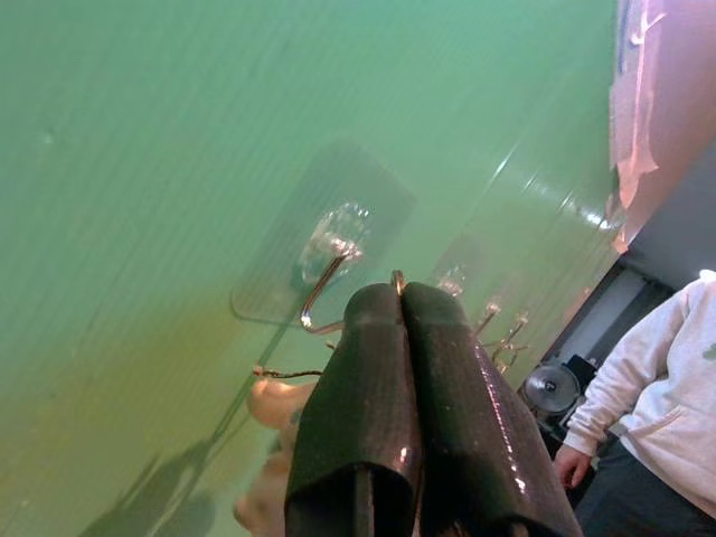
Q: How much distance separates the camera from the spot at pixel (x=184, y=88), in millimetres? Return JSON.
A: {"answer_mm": 96}
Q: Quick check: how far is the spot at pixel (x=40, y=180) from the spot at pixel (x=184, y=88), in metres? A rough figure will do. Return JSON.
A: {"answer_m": 0.03}
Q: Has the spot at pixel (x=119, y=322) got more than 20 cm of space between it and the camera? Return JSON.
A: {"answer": false}
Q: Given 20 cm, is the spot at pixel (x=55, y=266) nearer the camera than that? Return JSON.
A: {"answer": true}
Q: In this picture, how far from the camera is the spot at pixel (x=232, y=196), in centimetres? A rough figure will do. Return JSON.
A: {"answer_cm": 12}
